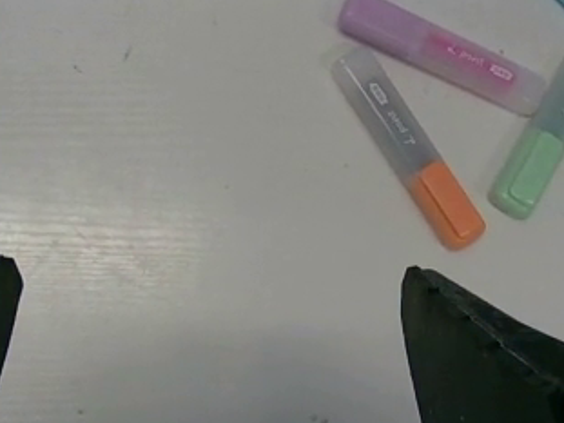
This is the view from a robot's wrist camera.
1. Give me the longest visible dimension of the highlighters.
Around 0.120 metres.
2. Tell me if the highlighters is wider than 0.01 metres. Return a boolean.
True
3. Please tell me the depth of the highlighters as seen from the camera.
Around 0.373 metres.
